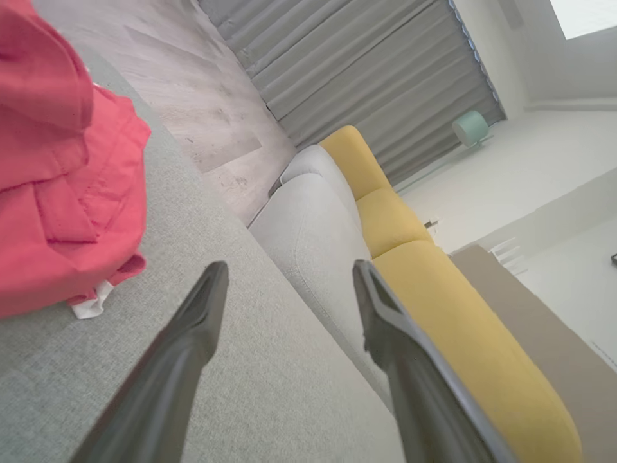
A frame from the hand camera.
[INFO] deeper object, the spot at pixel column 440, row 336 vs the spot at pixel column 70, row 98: spot at pixel column 440, row 336
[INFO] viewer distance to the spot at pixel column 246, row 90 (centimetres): 293
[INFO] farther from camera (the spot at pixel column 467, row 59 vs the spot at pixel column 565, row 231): spot at pixel column 467, row 59
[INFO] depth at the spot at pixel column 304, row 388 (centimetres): 31
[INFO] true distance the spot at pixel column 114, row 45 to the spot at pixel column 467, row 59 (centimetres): 331
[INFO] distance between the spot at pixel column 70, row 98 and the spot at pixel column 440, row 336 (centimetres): 111
